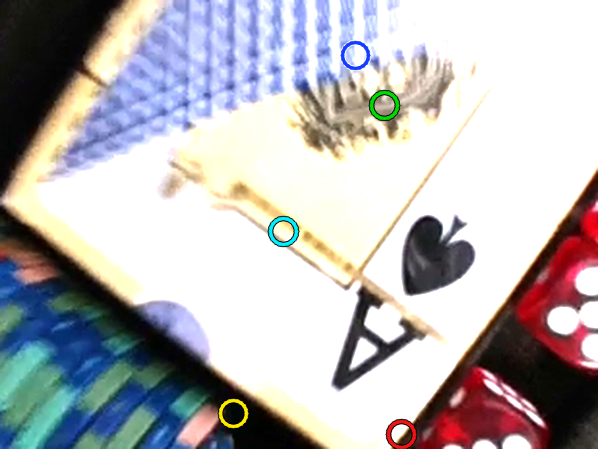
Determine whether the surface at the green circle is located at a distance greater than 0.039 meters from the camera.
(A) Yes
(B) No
A
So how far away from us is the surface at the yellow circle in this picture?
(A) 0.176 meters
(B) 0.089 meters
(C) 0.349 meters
B
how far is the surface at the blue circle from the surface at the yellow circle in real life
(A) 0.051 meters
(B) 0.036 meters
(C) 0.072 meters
A
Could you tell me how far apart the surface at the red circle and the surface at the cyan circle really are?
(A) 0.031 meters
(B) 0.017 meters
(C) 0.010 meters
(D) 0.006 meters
A
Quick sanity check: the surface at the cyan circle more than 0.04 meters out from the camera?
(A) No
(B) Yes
B
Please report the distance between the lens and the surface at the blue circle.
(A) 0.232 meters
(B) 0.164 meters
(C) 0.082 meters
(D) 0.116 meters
C
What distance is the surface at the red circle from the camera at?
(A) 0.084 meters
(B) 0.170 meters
A
